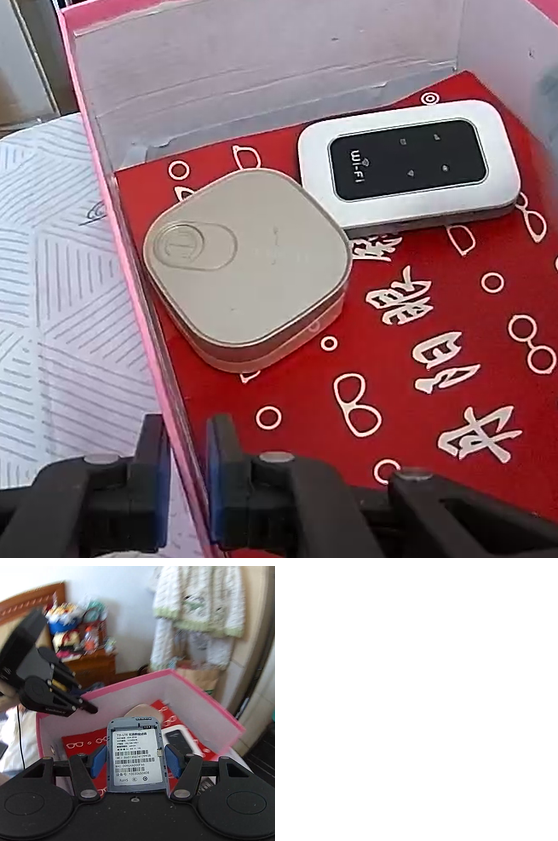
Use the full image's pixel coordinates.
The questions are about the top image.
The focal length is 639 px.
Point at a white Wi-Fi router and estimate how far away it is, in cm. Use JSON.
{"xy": [410, 164], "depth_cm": 27.4}
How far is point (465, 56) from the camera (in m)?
0.303
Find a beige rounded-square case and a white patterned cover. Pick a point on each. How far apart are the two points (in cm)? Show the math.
Beige rounded-square case: at (249, 265), depth ≈ 24.8 cm
White patterned cover: at (39, 300), depth ≈ 27.4 cm
Difference across the image ≈ 9.0 cm
Depth difference = 27.4 - 24.8 = 2.6 cm
Straight-line distance = √(difference across the image² + depth difference²) = √(9.0² + 2.6²) = 9.4 cm
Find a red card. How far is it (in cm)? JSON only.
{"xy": [473, 351], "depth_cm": 23.3}
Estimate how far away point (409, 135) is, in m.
0.280
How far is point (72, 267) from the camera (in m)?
0.281
